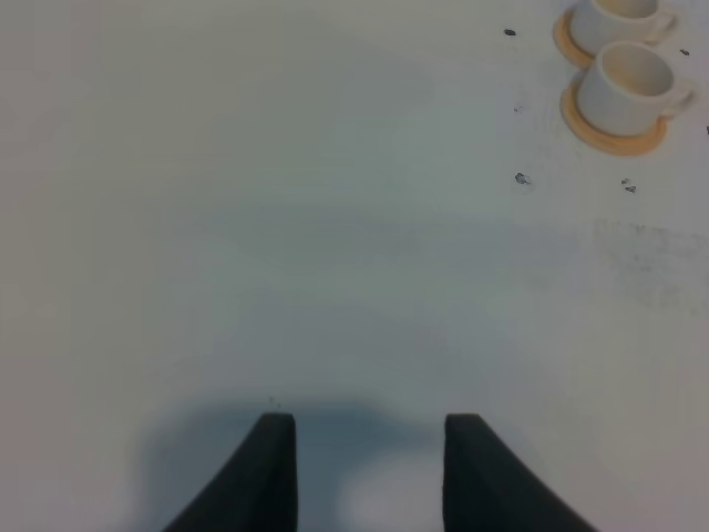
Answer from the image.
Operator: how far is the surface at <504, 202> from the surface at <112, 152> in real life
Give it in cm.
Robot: 24.3 cm.
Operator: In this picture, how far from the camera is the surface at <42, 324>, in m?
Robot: 0.346 m.
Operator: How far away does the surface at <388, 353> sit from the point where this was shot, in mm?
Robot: 355 mm.
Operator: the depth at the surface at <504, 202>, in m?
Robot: 0.421 m.
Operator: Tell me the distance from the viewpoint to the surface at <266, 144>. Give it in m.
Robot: 0.427 m.
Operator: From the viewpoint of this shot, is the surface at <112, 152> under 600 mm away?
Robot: Yes.
